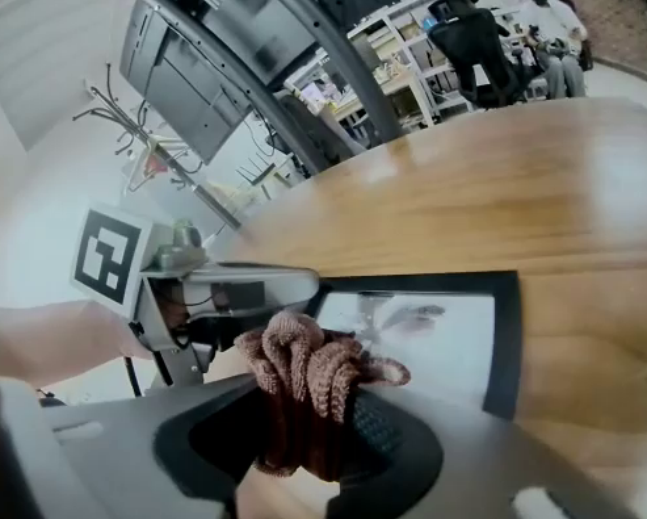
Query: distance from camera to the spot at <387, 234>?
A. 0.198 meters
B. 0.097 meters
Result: A. 0.198 meters
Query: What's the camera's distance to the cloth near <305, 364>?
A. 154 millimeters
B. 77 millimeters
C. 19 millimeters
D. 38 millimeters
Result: B. 77 millimeters
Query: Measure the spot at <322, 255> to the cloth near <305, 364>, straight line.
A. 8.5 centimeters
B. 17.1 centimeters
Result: B. 17.1 centimeters
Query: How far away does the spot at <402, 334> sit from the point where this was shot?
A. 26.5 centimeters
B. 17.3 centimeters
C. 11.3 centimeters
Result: C. 11.3 centimeters
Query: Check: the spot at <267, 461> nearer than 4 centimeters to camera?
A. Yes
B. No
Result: B. No
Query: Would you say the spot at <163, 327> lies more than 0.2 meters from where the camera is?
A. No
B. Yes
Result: A. No
